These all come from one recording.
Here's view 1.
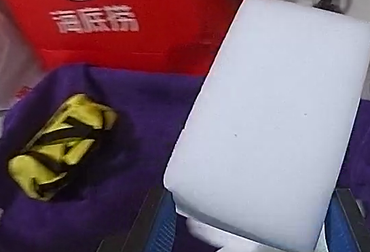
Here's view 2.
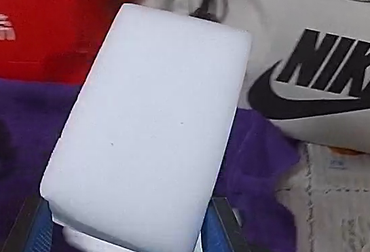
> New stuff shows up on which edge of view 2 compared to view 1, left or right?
right
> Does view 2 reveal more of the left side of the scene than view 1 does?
no
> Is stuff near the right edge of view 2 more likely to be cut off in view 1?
yes
